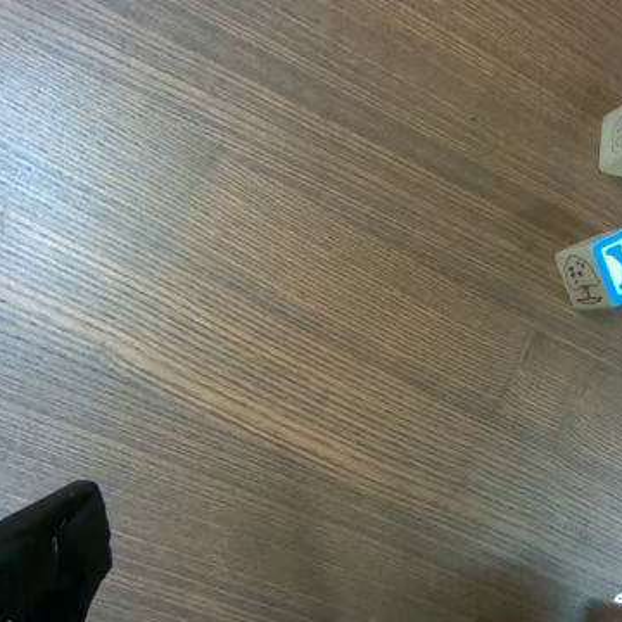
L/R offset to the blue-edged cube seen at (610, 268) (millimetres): right 101
